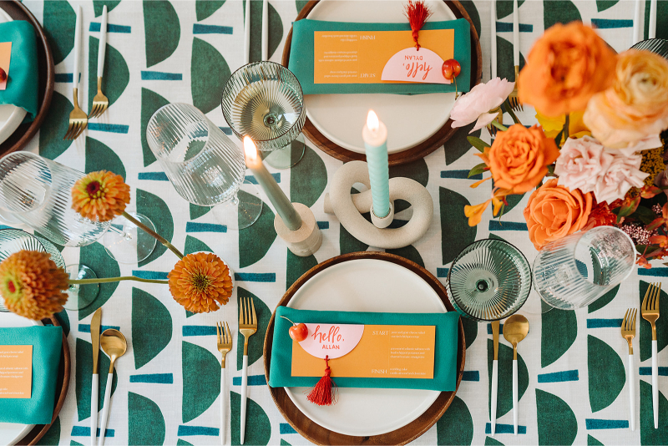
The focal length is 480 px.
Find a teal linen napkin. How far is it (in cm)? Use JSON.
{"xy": [367, 318], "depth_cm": 73.3}
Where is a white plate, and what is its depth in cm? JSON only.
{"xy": [366, 297], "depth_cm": 75.6}
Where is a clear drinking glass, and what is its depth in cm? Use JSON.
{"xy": [203, 164], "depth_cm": 63.3}
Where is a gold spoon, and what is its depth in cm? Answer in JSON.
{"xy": [514, 338], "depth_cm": 74.9}
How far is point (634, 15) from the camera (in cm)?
80.8
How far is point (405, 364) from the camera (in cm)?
71.7
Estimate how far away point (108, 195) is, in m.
0.582
